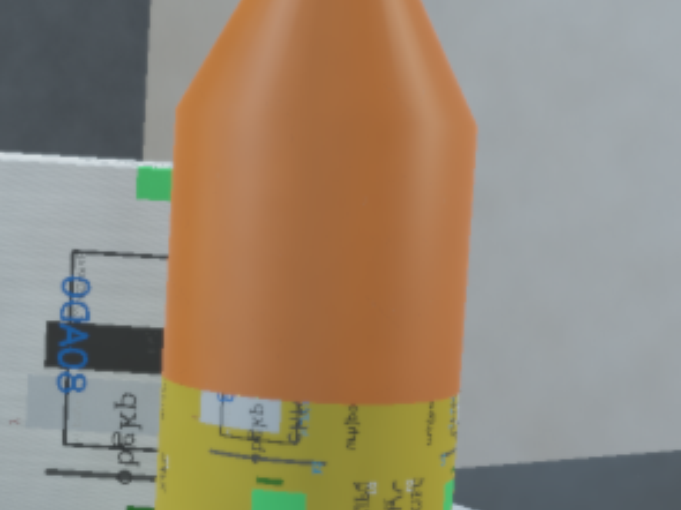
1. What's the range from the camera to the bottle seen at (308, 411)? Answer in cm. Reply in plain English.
The bottle seen at (308, 411) has a depth from the camera of 52.5 cm.
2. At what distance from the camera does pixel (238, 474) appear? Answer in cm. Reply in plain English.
Relative to the camera, pixel (238, 474) sits at a depth of 53.0 cm.
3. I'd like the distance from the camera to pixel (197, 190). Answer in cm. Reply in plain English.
The estimated depth of pixel (197, 190) from the camera is 53.7 cm.
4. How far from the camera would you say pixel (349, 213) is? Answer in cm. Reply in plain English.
As far as I can tell, pixel (349, 213) is 52.2 cm from the camera.
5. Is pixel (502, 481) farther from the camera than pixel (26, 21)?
no
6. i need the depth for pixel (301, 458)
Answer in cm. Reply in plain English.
From where the picture was taken, pixel (301, 458) is about 52.6 cm away.
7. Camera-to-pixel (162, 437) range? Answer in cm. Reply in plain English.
The image puts pixel (162, 437) at a depth of 55.5 cm.
